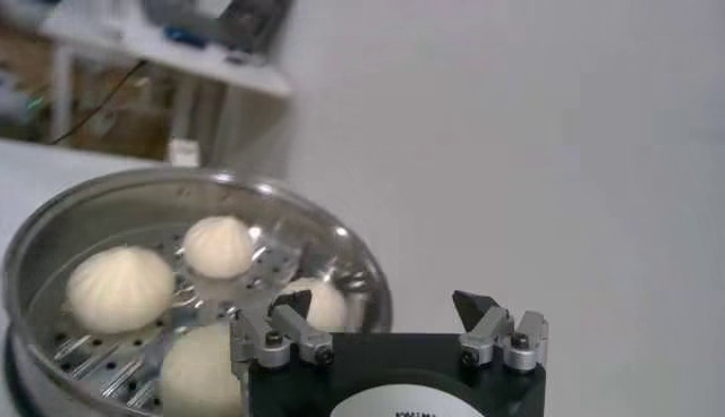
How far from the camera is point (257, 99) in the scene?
1.212 metres

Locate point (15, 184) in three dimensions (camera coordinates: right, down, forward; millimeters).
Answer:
(-530, -43, 563)

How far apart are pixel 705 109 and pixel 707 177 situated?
5.2 centimetres

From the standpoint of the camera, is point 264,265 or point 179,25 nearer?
point 264,265

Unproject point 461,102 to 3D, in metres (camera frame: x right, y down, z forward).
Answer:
(0.125, -0.145, 0.494)

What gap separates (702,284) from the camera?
27.9 centimetres

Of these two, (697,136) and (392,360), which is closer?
(392,360)

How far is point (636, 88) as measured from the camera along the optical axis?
1.062 ft

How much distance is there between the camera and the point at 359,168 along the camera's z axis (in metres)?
0.703

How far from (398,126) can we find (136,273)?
0.434m

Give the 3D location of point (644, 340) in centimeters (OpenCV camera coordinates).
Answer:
(23.0, 10.6, 30.8)

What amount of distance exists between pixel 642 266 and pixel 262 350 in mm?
320

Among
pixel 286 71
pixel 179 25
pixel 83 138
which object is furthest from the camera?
pixel 83 138

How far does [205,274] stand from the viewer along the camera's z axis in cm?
37.3

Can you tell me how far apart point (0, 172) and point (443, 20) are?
2.314ft

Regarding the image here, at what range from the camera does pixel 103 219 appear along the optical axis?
1.133ft

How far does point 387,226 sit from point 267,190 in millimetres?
236

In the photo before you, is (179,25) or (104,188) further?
(179,25)

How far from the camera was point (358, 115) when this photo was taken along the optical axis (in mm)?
715

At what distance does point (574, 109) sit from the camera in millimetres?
367

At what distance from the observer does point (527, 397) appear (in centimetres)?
13.5

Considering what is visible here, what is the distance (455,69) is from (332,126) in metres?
0.356

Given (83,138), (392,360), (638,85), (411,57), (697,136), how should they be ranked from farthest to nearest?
(83,138) > (411,57) > (638,85) > (697,136) > (392,360)
